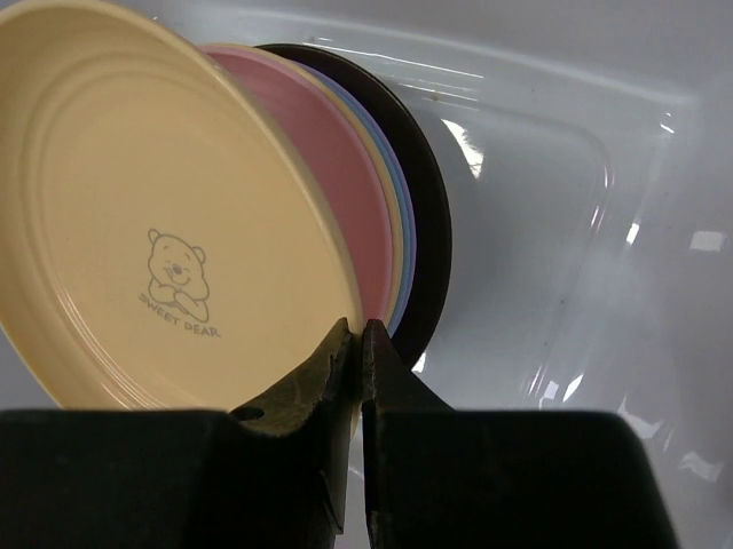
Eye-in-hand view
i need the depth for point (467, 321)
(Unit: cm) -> 28.4 centimetres.
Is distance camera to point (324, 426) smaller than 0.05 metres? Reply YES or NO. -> NO.
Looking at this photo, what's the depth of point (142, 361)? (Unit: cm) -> 20.0 centimetres.
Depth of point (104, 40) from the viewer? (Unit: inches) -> 5.4 inches.
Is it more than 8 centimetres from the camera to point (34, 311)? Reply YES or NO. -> YES.
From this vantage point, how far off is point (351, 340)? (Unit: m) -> 0.122 metres.
